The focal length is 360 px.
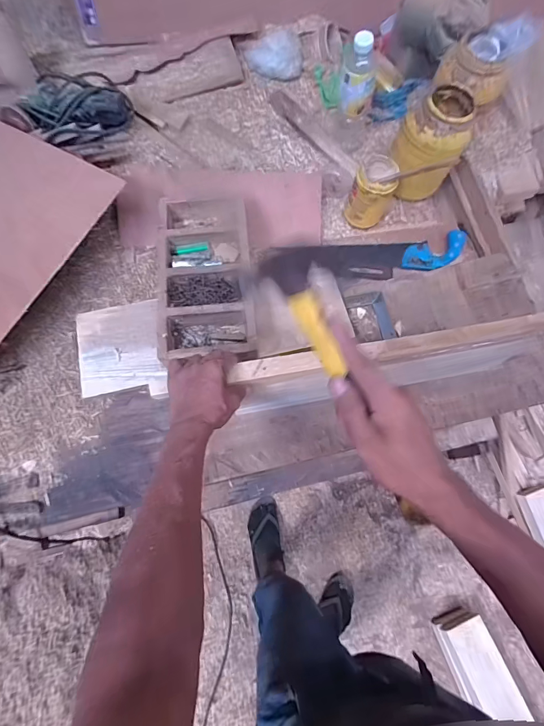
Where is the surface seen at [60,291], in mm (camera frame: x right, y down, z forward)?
(-442, -151, 763)

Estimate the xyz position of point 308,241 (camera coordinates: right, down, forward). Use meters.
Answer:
(0.089, -0.292, 0.879)

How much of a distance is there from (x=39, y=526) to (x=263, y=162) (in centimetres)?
90.4

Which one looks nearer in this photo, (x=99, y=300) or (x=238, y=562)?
(x=99, y=300)

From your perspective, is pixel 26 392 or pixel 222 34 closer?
pixel 26 392

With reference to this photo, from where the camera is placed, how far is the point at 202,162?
2.771 ft

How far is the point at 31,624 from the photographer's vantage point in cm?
85.9

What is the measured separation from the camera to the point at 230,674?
115.5cm

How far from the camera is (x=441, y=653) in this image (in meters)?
1.20

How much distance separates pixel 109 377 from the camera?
0.71 metres

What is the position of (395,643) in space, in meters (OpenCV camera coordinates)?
(0.413, 0.935, 1.216)

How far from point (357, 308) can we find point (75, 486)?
672mm

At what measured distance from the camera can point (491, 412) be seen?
772 mm

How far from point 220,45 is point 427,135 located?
54.4cm

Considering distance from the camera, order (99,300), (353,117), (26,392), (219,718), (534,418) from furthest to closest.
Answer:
1. (534,418)
2. (219,718)
3. (353,117)
4. (99,300)
5. (26,392)

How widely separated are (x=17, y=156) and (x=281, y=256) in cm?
56.1

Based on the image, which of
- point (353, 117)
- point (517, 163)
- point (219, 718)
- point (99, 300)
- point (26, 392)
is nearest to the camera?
point (26, 392)

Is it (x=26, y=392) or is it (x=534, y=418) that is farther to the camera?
(x=534, y=418)

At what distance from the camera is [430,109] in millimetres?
744

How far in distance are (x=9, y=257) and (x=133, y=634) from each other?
0.68 meters

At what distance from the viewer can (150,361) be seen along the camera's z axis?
2.400 ft

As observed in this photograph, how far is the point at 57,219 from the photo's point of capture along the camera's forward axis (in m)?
0.69

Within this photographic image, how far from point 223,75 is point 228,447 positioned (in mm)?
890
